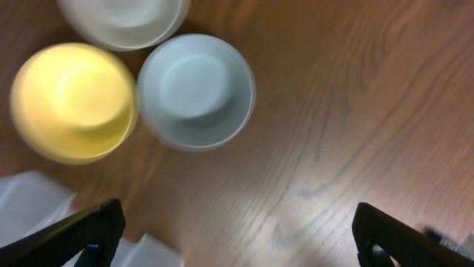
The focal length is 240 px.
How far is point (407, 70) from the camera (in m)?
0.315
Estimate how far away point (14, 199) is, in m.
0.299
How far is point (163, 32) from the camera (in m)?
0.280
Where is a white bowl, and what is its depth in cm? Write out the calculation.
Location: (196, 84)
Opposite edges: (160, 45), (230, 138)
Apparent size = √((230 - 160)² + (138 - 45)²) = 116 px
Actual size ≈ 13.4 cm
Distance from the camera = focal length × actual size / apparent size = 240 × 13.4 / 116 = 27.7 cm
